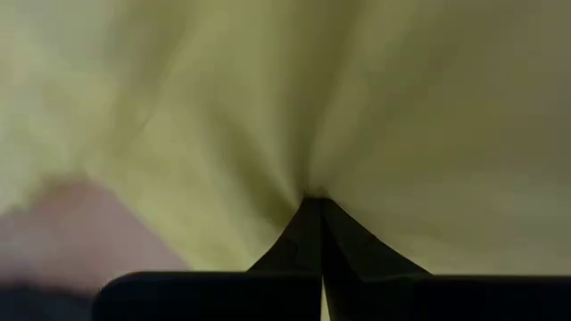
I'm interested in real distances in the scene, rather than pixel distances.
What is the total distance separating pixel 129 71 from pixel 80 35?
0.023 metres

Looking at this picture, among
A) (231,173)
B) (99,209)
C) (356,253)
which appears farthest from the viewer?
(99,209)

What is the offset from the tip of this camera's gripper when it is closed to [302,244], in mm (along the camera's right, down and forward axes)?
(-6, 2, -38)

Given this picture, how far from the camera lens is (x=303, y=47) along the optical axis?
88mm

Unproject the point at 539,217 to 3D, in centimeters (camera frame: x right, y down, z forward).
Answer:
(7.7, 1.7, 8.8)

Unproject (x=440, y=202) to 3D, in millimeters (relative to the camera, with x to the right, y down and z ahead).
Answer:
(51, 14, 95)

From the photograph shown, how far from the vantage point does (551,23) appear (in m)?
0.069

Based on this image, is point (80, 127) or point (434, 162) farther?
point (80, 127)

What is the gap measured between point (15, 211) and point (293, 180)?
0.175 meters

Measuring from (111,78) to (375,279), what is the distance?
116 millimetres

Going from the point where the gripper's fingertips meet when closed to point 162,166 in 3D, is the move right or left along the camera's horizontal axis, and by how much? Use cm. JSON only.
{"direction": "left", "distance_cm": 6.3}

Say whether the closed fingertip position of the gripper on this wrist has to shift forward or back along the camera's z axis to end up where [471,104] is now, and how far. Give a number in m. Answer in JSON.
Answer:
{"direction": "back", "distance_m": 0.028}

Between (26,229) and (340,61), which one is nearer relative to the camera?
(340,61)

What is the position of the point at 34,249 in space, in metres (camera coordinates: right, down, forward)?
(-0.156, 0.054, 0.177)

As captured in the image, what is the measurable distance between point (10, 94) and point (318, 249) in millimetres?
155

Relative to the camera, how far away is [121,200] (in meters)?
0.138

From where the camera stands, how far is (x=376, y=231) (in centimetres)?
10.6

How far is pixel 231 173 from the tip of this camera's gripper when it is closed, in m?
0.035

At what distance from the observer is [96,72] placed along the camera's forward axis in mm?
113

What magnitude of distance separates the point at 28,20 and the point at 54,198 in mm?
89

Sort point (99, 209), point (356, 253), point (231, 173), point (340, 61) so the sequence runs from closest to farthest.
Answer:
point (356, 253), point (340, 61), point (231, 173), point (99, 209)

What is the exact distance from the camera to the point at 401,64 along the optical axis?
82 millimetres

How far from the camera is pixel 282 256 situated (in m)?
0.065

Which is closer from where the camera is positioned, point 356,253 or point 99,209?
point 356,253

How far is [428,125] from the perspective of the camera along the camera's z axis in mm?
87

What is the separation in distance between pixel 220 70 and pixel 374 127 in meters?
0.055

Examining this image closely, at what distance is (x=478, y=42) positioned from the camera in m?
0.075
